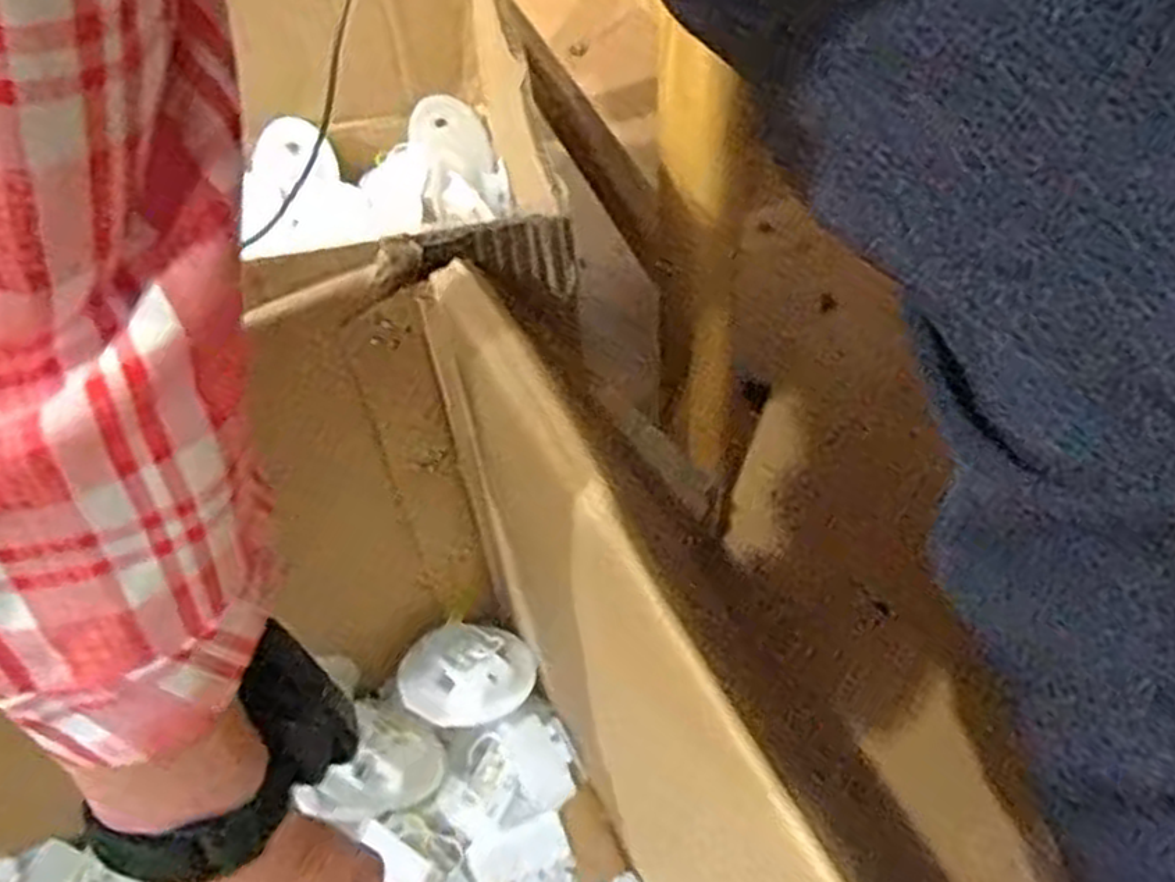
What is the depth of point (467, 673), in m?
0.48
